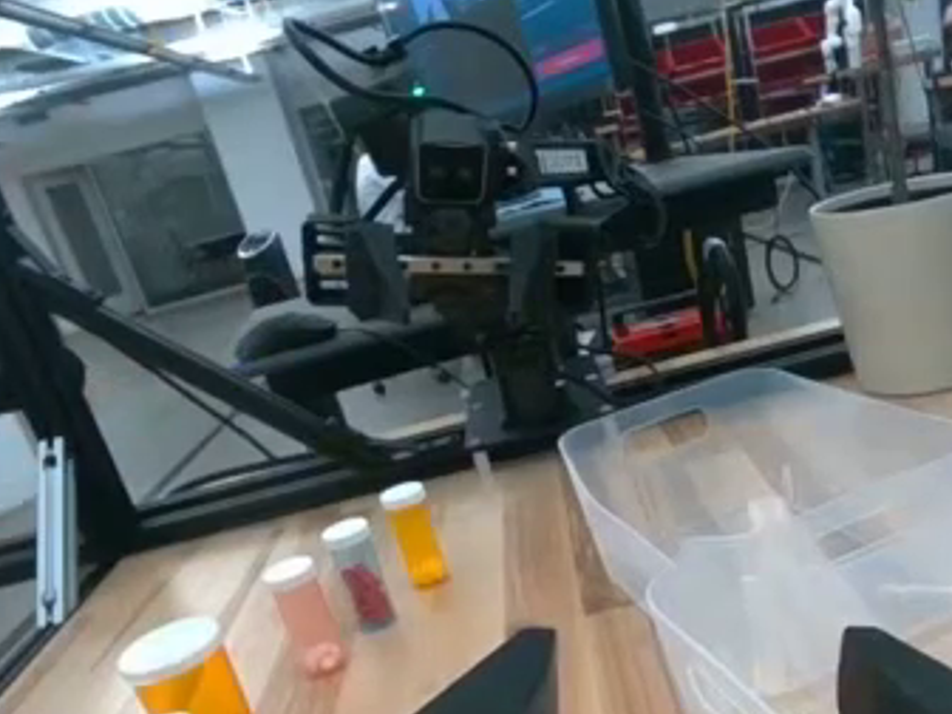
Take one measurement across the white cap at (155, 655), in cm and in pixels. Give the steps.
True size: about 4.5 cm
Edges: (119, 669), (220, 632)
Size in the image = sqrt((220 - 119)^2 + (669 - 632)^2) = 108 px
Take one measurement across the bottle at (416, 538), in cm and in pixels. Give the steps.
True size: about 6.5 cm
Edges: (398, 484), (431, 584)
Size in the image = sqrt((431 - 398)^2 + (584 - 484)^2) = 105 px
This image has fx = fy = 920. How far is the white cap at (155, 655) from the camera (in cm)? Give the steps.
Distance from the camera = focal length * true size / size in the image = 920 * 4.5 / 108 = 38.3 cm
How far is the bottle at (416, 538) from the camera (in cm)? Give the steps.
Distance from the camera = focal length * true size / size in the image = 920 * 6.5 / 105 = 57.0 cm
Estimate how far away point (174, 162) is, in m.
4.453
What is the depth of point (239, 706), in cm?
43.1
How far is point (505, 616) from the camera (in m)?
0.511
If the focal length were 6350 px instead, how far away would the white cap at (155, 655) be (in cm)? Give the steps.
Distance from the camera = focal length * true size / size in the image = 6350 * 4.5 / 108 = 264.6 cm
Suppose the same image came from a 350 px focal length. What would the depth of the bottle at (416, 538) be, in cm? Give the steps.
Distance from the camera = focal length * true size / size in the image = 350 * 6.5 / 105 = 21.7 cm
